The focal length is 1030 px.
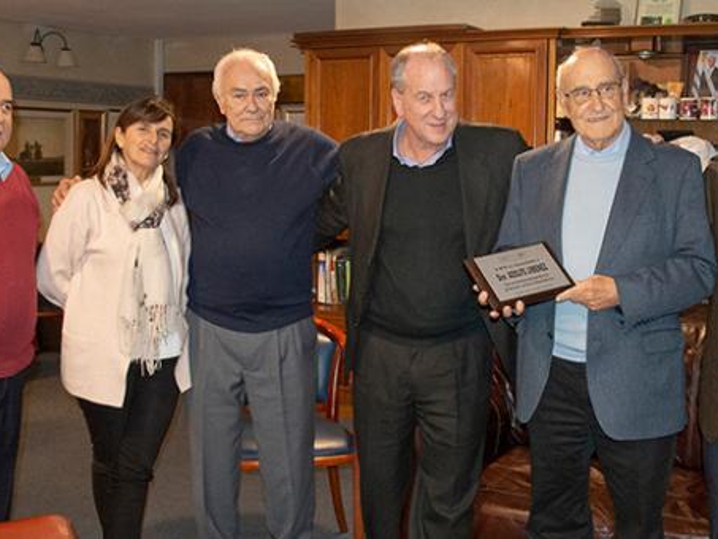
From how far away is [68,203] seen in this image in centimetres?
282

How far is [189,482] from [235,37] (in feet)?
18.1

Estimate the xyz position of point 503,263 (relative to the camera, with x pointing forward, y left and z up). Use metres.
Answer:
(2.34, -0.33, 0.01)

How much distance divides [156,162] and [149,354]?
528mm

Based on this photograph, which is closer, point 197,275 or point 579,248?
point 579,248

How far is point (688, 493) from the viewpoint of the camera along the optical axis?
9.76 feet

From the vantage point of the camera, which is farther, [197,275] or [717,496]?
[197,275]

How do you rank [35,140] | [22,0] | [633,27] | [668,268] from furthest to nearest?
[35,140], [22,0], [633,27], [668,268]

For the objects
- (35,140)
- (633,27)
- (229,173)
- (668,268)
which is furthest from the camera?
(35,140)

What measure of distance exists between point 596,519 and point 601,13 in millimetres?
2962

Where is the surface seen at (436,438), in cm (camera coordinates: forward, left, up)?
(265, -20, -44)

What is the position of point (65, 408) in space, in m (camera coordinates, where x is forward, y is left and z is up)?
(5.85, 1.66, -0.79)

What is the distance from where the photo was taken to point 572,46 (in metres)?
5.01

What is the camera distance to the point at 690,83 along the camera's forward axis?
4.90m

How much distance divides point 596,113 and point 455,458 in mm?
947

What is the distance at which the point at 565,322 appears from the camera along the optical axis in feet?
7.85

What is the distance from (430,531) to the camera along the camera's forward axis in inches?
106

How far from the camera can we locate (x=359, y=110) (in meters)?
5.42

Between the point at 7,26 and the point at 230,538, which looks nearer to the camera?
the point at 230,538

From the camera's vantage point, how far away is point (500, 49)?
5.02m

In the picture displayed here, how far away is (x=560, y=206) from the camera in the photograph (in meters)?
2.37

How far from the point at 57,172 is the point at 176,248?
19.6 ft

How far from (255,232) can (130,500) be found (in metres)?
0.86
